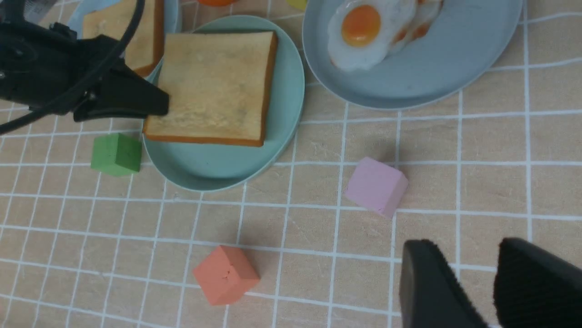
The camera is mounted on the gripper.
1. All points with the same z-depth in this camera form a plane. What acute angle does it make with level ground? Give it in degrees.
29
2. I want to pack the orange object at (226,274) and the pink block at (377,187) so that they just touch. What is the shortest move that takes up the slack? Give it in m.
0.105
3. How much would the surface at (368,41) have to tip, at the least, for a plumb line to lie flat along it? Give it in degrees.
67
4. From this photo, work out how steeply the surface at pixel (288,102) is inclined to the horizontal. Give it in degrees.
12
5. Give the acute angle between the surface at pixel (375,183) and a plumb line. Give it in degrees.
88
